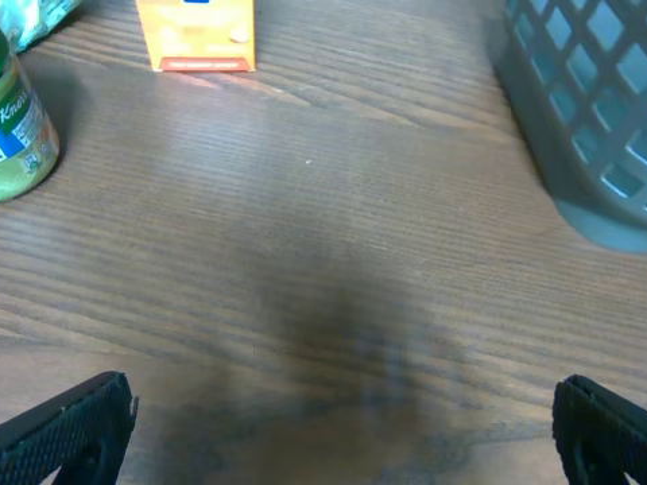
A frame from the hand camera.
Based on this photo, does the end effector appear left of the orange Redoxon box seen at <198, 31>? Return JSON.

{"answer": false}

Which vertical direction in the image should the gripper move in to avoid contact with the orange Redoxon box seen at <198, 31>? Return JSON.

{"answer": "down"}

